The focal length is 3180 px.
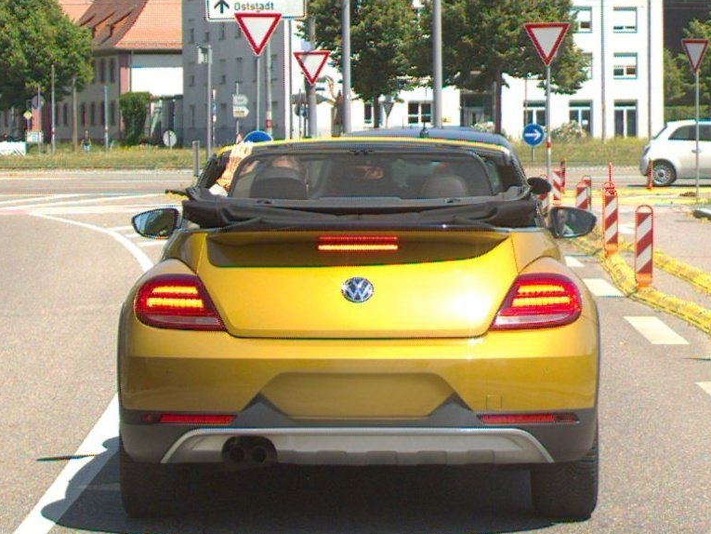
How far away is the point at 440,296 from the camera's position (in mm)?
11140

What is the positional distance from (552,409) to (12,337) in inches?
470

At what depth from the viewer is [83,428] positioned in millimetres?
15715

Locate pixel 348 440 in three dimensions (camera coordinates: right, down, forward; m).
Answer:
(-0.02, 0.59, 10.92)

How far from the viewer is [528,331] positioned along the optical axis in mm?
11180

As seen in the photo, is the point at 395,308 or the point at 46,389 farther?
the point at 46,389

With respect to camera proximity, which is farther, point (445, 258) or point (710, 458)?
point (710, 458)

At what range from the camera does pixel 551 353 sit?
11.1m

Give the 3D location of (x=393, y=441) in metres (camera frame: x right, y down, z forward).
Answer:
(0.13, 0.59, 10.90)

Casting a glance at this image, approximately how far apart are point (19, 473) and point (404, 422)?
3371mm

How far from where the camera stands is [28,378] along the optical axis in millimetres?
19099

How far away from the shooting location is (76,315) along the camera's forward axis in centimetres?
2467

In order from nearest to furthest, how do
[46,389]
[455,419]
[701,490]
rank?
[455,419]
[701,490]
[46,389]

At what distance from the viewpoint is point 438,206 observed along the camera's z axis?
12423mm

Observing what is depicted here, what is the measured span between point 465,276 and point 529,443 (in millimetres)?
631

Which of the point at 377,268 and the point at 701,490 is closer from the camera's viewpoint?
the point at 377,268

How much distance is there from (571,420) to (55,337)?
11.8 meters

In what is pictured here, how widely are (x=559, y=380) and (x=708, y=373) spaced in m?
7.93

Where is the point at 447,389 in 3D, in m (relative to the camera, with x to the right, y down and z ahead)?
(0.32, 0.42, 10.96)

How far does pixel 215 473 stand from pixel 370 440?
596 mm

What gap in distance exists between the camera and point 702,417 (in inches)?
635

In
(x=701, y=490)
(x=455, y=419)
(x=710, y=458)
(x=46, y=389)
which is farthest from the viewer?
(x=46, y=389)

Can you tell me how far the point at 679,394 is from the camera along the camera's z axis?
17.6 m
